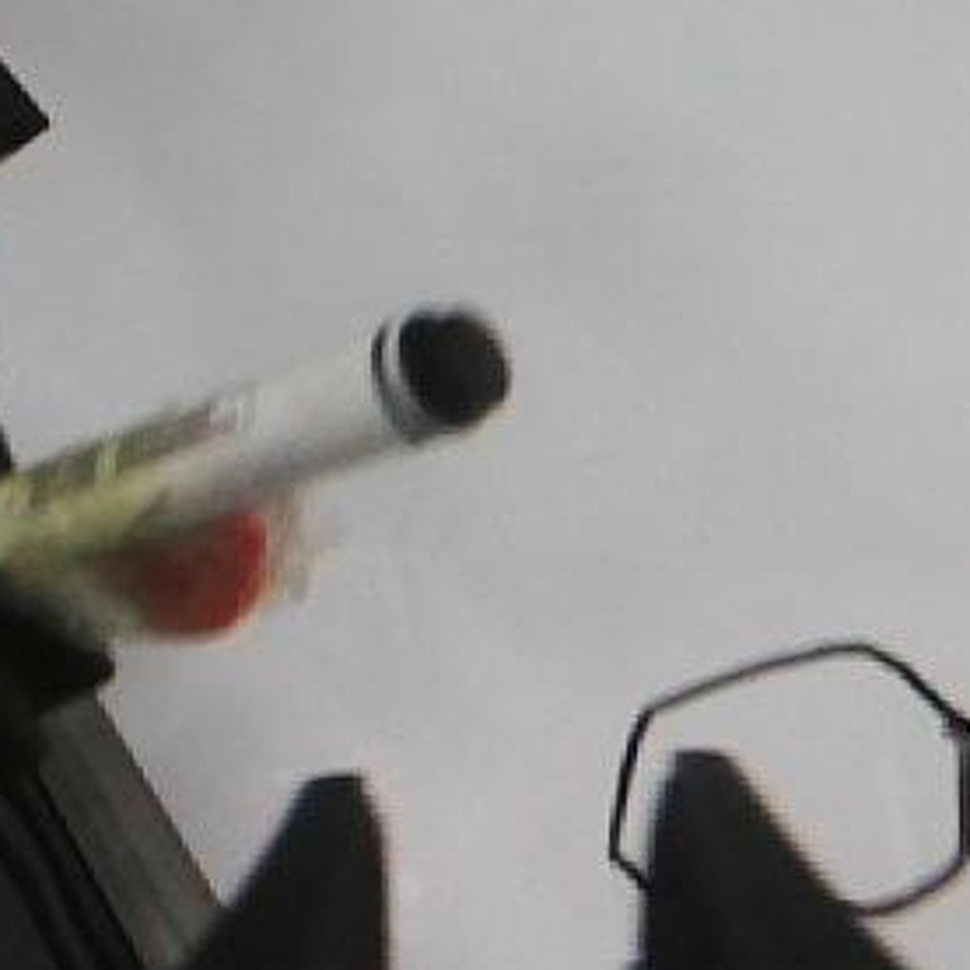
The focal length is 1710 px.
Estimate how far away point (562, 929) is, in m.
0.34
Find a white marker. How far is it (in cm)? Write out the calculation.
Position in the image: (201, 460)
Endpoints: (190, 405), (229, 511)
Size in pixels = √((229 - 190)² + (511 - 405)²) = 113 px
True size ≈ 1.5 cm
Distance from the camera = focal length × true size / size in pixels = 1710 × 1.5 / 113 = 22.7 cm
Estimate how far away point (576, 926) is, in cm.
34.1
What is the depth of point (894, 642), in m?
0.34
